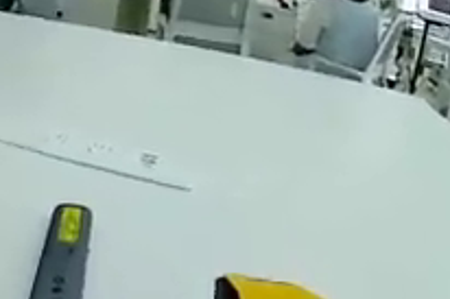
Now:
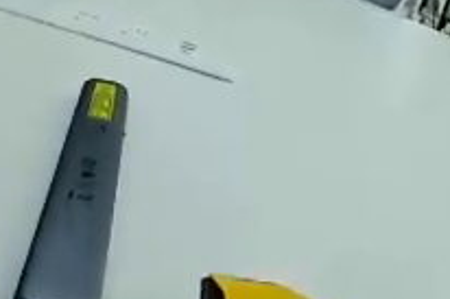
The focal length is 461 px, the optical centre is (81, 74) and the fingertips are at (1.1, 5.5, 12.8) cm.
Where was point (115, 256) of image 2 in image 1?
out of view
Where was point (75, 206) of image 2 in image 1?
out of view
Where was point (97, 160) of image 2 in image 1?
[65, 277]
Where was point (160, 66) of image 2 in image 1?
[123, 182]
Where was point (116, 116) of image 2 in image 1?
[82, 237]
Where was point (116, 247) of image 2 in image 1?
out of view
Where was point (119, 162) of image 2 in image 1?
[84, 278]
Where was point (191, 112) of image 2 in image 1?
[155, 223]
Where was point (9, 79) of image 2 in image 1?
out of view
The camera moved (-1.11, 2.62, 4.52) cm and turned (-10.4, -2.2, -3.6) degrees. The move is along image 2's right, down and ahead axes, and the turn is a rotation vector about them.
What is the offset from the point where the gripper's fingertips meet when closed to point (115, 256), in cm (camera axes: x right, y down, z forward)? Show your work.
In image 1: out of view, so can't triangulate
Estimated depth ≈ 15.4 cm
Right of the camera ≈ 1.2 cm
Down from the camera ≈ 6.5 cm
Offset = (right, down, depth) - fingertips = (1.2, 6.5, 15.4) - (1.1, 5.5, 12.8) = (0.1, 1.0, 2.6) cm
Between the fingers? no
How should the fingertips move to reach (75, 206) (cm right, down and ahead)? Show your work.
In image 1: out of view, so can't triangulate
Estimated depth ≈ 15.6 cm
Right of the camera = (x - centre x) * depth / focal length = (75 - 81) * 15.6 / 461 = -0.2 cm
Down from the camera = (y - centre y) * depth / focal length = (206 - 74) * 15.6 / 461 = 4.5 cm
Offset = (right, down, depth) - fingertips = (-0.2, 4.5, 15.6) - (1.1, 5.5, 12.8) = (-1.3, -1.0, 2.8) cm
Between the fingers? no
